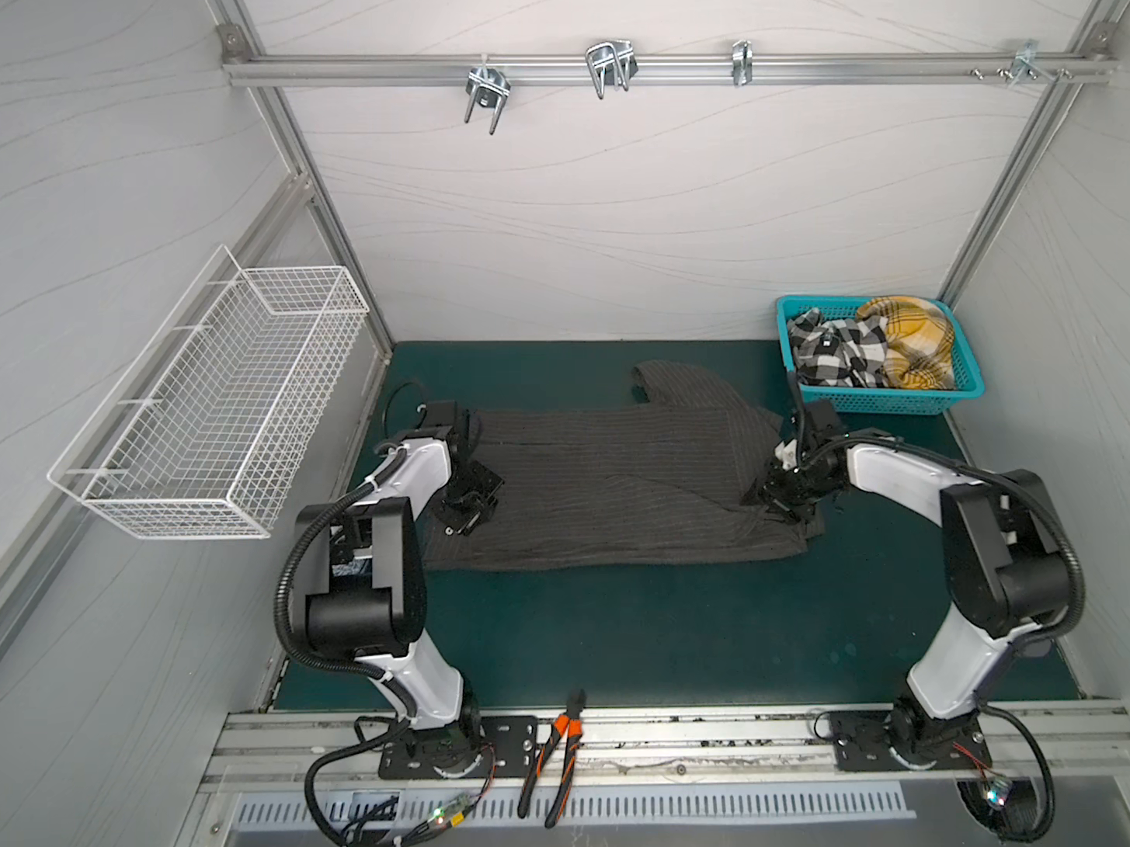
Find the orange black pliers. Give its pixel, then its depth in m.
(569, 720), 0.759 m
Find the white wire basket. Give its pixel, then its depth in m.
(224, 404), 0.720 m
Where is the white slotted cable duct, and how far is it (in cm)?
(738, 802), 71.4 cm
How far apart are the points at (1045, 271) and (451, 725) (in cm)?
108.7
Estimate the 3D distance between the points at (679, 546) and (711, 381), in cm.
36.2
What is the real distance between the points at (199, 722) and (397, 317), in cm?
76.7
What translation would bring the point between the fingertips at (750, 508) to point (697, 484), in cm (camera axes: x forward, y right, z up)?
6.1, -8.2, 3.2
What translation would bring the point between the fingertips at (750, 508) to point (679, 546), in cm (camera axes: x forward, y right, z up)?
-2.9, -12.2, -5.6
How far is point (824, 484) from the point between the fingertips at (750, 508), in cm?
17.9
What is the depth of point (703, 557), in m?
0.913
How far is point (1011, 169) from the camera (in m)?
0.965
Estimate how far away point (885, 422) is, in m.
1.100
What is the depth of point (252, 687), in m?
0.837
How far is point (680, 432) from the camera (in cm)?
109.5
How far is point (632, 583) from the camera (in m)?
0.900
